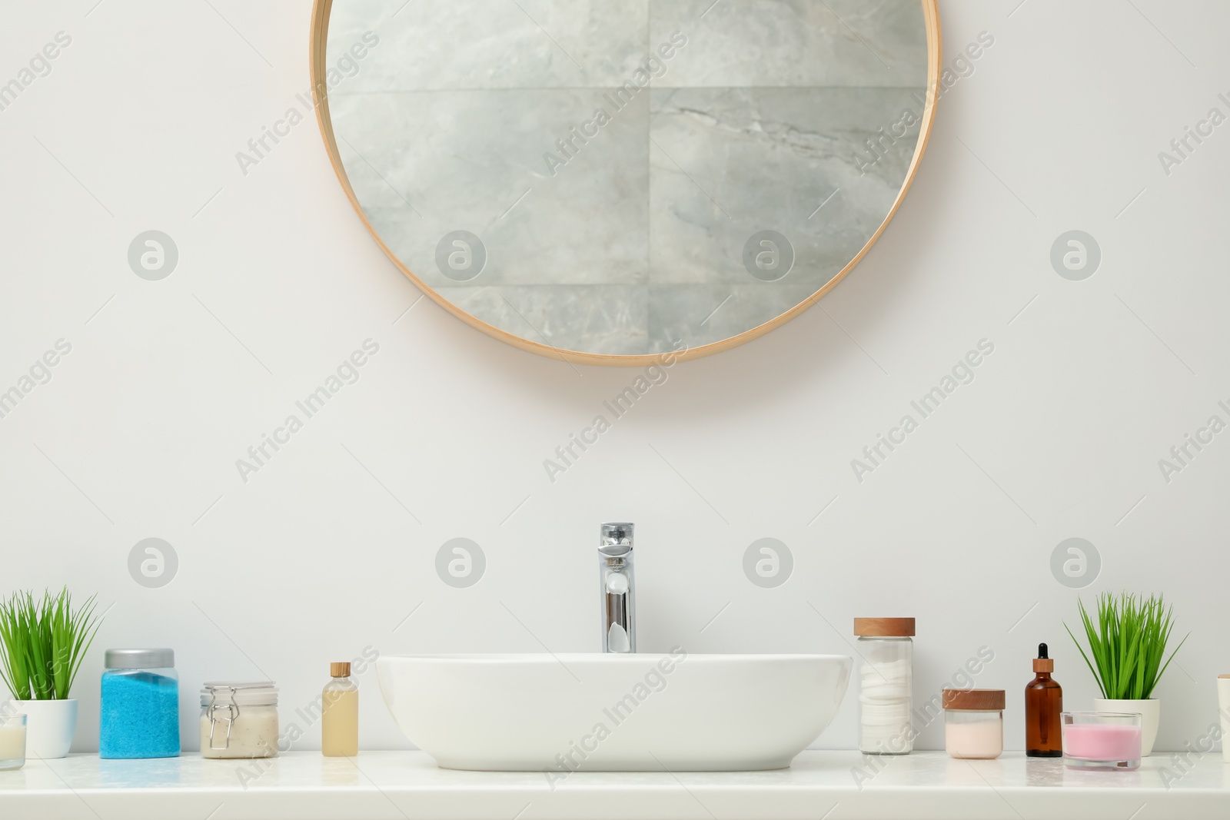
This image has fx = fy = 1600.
**Question:** Using depth, how far is the pink candle in glass holder at (x=1101, y=740) from the blue bath salt jar at (x=139, y=705) (m)? Leave out the unit.
**Answer:** 1.0

**Question:** What depth does the camera see the white ceramic vessel sink at (m)? Leave out the unit.
**Answer:** 1.5

**Question:** Estimate the camera's range to the pink candle in glass holder at (x=1101, y=740). (Unit: m) Leave out the unit.
**Answer:** 1.5

**Question:** Next, the distance between the small bottle with wooden cap at (x=885, y=685) and the white ceramic vessel sink at (x=613, y=708). (Unit: m) Leave out the unit.
**Answer:** 0.3

